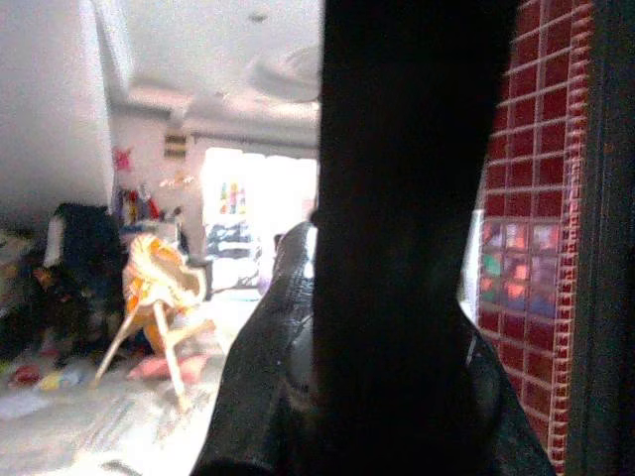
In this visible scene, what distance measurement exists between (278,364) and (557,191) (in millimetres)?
642

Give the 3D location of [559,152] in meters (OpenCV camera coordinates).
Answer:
(0.348, -0.121, 0.581)

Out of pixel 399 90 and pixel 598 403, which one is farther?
pixel 598 403

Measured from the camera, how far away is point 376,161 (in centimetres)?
6.2

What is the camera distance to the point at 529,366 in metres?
0.638

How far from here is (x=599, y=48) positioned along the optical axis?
53.0cm

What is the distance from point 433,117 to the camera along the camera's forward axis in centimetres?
6.1

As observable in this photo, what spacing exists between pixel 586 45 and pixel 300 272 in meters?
0.643

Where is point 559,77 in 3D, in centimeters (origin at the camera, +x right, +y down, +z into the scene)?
(34.2, -22.4, 57.2)

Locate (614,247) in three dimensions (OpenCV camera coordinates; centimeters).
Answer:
(41.3, 1.6, 56.1)

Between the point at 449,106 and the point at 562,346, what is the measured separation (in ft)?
2.150

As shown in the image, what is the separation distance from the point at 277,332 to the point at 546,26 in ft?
2.285

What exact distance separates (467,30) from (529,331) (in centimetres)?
68.4

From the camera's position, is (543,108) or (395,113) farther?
(543,108)

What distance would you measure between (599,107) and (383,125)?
0.624 m

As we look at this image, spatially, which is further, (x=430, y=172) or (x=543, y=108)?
(x=543, y=108)

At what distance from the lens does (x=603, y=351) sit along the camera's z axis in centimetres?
57.5

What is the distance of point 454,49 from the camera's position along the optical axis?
0.058m

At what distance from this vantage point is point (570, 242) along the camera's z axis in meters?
0.578

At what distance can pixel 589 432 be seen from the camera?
0.587 meters

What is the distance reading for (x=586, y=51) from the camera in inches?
21.20
